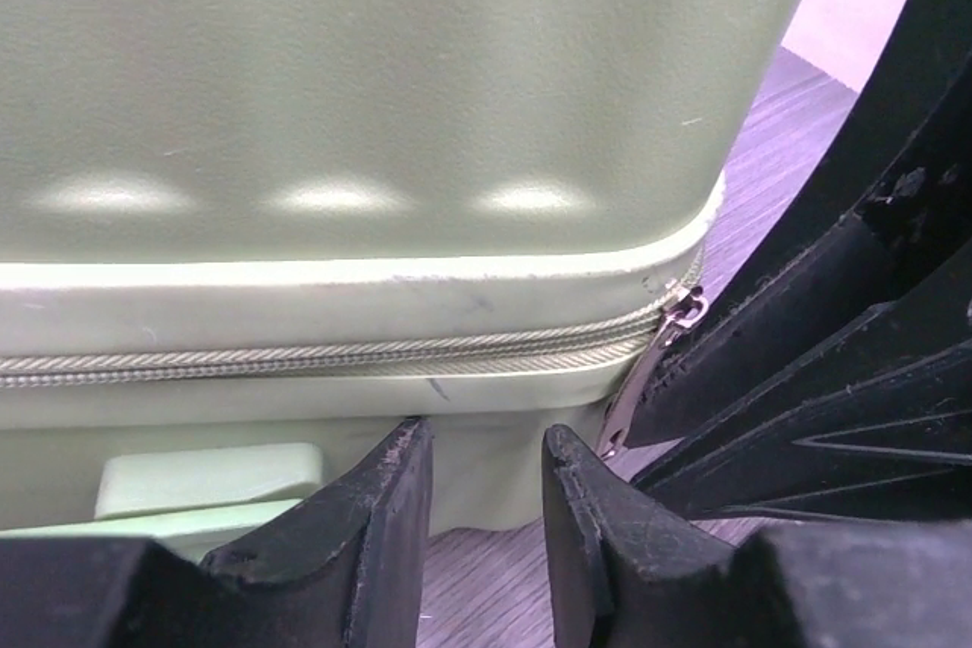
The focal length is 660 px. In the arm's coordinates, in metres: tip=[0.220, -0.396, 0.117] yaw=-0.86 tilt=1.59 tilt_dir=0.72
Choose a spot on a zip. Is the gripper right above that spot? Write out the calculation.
Zip: pixel (598, 342)
Where the gripper would land: (485, 439)
Offset right in the image: about 0.018 m
Offset up in the image: about 0.004 m
Image right, in the arm's axes = (cos(yaw), sin(yaw)) = (cos(-0.86), sin(-0.86)) = (0.652, -0.758)
Image up, in the arm's axes = (-sin(yaw), cos(yaw)) = (0.758, 0.652)
Move = offset right * image right + offset up * image up = 0.018 * (0.652, -0.758) + 0.004 * (0.758, 0.652) = (0.015, -0.011) m
Target = tip + move = (0.220, -0.396) + (0.015, -0.011) = (0.235, -0.407) m
Length of the move = sqrt(0.015^2 + (-0.011)^2) = 0.019 m
Lined up (within 0.02 m)? 0.019 < 0.02, so yes
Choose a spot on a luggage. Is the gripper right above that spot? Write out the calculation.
Luggage: pixel (258, 223)
Where the gripper would land: (485, 439)
Offset right in the image: about -0.044 m
Offset up in the image: about -0.005 m (measured parallel to the ground, though from here the point appears above the landing spot)
Image right, in the arm's axes = (cos(yaw), sin(yaw)) = (cos(-0.86), sin(-0.86)) = (0.652, -0.758)
Image up, in the arm's axes = (-sin(yaw), cos(yaw)) = (0.758, 0.652)
Move = offset right * image right + offset up * image up = -0.044 * (0.652, -0.758) + (-0.005) * (0.758, 0.652) = (-0.032, 0.030) m
Target = tip + move = (0.220, -0.396) + (-0.032, 0.030) = (0.188, -0.366) m
Length of the move = sqrt((-0.032)^2 + 0.030^2) = 0.044 m
Lined up (within 0.02 m)? 0.044 >= 0.02, so no
